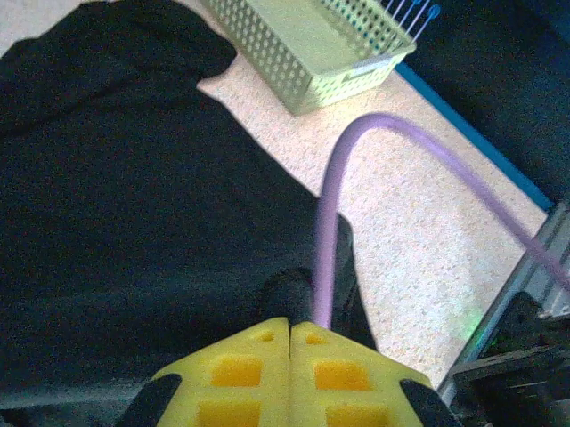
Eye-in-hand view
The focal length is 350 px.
What distance separates the spot at <137, 268> from the camera?
13.2 inches
In the actual world, the black t-shirt at pixel <134, 178> is how far from the basket at pixel <312, 44>?
14.5 inches
Let me know whether the basket at pixel <312, 44> is farther from the camera than 30 inches. Return a boolean.
false
